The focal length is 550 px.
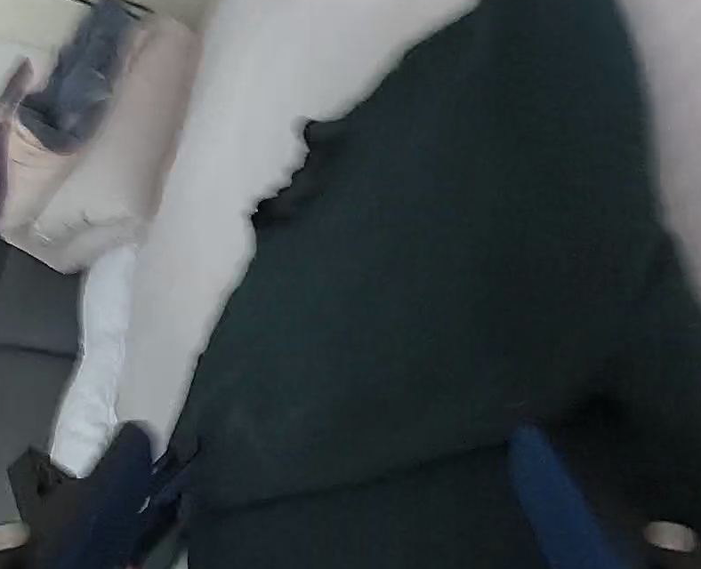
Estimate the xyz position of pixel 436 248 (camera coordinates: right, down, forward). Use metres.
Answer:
(0.033, -0.014, 0.208)

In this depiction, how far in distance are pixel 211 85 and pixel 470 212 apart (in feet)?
3.04

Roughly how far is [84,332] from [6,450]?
458 mm

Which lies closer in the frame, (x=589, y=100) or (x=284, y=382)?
(x=589, y=100)

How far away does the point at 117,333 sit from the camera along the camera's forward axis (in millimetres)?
1237

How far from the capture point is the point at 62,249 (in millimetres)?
1435

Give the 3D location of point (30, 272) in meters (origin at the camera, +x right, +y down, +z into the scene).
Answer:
(-1.032, -0.035, 1.555)

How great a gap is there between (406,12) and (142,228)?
1093mm

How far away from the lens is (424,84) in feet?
0.81

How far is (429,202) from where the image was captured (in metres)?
0.22

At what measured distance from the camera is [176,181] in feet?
3.39

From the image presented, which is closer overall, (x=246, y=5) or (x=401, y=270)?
(x=401, y=270)

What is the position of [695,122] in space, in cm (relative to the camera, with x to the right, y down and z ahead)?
(10.2, -4.7, 13.3)

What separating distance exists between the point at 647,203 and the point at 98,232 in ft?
4.59

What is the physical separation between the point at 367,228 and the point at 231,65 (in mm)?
692

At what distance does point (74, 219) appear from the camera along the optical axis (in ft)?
4.13

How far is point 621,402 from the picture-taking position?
0.12m

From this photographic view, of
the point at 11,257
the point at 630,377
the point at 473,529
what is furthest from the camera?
the point at 11,257

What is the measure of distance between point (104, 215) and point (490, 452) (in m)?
1.26

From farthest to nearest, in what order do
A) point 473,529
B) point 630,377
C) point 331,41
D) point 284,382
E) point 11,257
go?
1. point 11,257
2. point 331,41
3. point 284,382
4. point 473,529
5. point 630,377

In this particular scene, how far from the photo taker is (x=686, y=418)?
0.11m

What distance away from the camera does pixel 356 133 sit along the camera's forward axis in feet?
1.00
